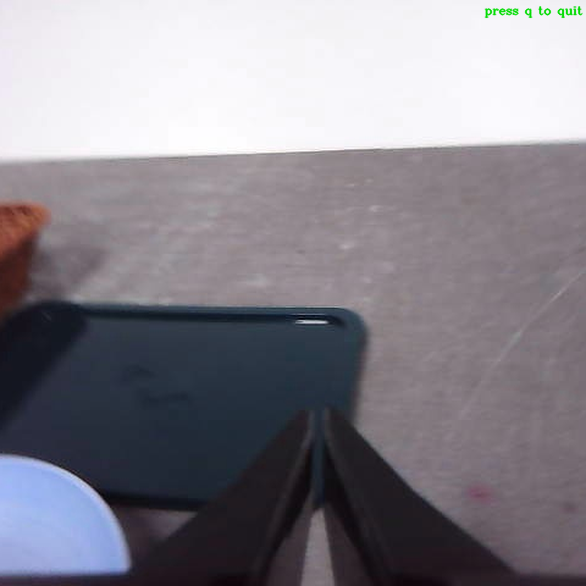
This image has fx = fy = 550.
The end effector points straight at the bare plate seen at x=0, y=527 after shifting 15.0 centimetres left and 12.7 centimetres down.
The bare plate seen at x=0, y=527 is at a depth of 26.2 centimetres.
